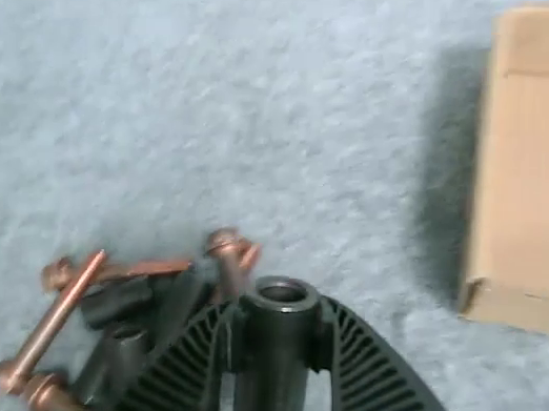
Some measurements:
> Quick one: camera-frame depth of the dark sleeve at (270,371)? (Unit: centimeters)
12.3 cm
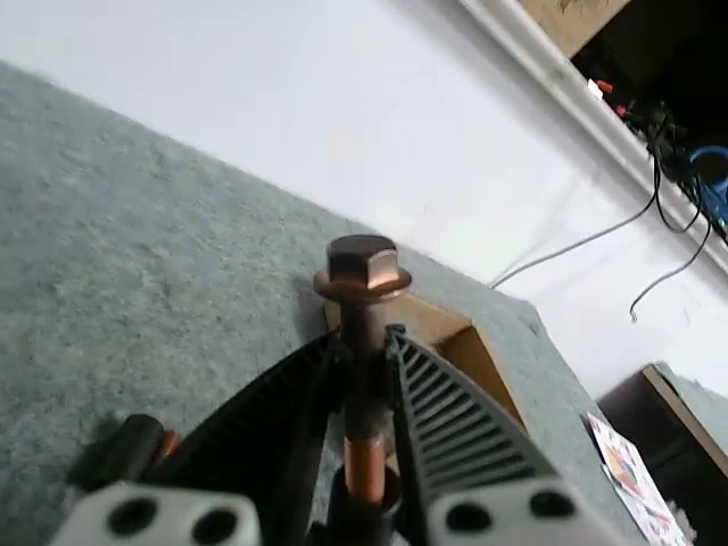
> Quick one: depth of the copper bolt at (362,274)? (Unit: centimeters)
10.4 cm
